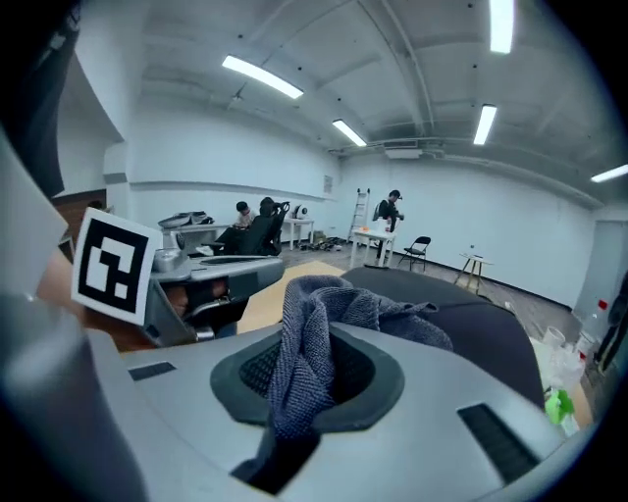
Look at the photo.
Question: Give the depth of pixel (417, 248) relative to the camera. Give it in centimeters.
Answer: approximately 364.4 cm

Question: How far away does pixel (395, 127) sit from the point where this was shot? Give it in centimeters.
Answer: approximately 289.1 cm

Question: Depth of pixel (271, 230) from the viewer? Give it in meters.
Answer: approximately 2.057 m

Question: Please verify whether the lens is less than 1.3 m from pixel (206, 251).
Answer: nope

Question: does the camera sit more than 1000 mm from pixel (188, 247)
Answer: yep

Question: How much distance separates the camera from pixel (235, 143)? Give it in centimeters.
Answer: approximately 250.2 cm

